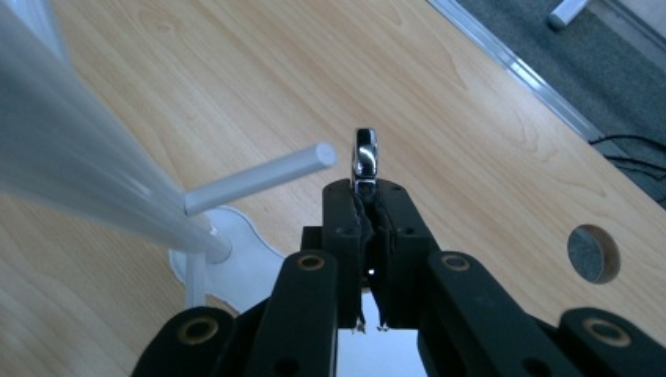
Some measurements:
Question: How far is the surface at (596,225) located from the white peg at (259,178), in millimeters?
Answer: Just about 314 millimeters.

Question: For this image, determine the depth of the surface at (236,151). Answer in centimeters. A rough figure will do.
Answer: Maybe 26 centimeters.

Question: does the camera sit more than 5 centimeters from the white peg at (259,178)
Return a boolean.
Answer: true

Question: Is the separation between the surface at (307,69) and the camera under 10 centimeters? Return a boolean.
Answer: false

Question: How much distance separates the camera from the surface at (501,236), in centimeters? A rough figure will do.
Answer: I'd say 27 centimeters.

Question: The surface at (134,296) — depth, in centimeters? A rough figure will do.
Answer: 22 centimeters, roughly.

